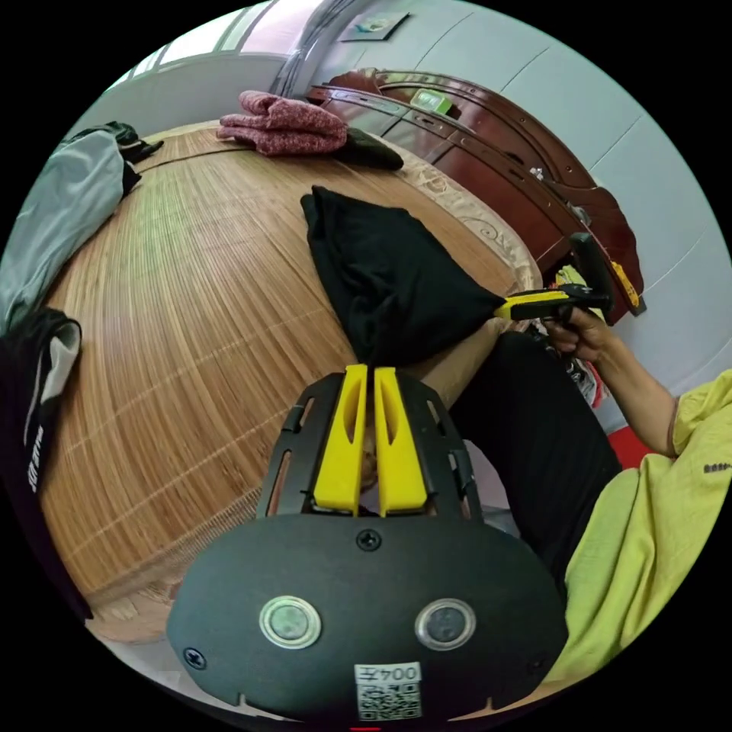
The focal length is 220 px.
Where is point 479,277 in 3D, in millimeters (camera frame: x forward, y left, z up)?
(416, -250, 210)

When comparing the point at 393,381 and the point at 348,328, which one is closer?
the point at 393,381

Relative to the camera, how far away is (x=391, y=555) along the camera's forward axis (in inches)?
1.66

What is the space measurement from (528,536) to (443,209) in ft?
3.049

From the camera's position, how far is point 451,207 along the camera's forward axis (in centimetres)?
60.6

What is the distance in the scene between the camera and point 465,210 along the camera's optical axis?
600 millimetres

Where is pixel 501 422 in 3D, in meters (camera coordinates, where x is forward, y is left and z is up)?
(0.356, -0.253, -0.095)

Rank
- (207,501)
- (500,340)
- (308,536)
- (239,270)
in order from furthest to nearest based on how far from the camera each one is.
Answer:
(500,340)
(239,270)
(207,501)
(308,536)

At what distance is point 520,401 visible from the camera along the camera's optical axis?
0.326m

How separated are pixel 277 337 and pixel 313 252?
0.131 meters

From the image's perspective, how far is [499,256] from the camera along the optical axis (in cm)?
56.6

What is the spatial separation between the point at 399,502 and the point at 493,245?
0.818 m

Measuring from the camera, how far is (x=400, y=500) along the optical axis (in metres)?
0.061

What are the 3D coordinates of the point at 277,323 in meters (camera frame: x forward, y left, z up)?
(0.183, 0.082, 0.044)

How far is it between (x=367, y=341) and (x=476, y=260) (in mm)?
460

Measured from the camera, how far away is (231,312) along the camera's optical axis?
0.169 meters

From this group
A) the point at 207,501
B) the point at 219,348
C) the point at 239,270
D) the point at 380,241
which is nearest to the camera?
the point at 207,501

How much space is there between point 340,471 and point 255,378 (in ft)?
0.390

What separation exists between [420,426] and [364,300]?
0.546 ft

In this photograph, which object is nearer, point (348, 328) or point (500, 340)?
point (348, 328)

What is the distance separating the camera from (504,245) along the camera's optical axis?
582 millimetres

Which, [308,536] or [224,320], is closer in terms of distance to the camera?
[308,536]

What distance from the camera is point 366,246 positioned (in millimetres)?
255
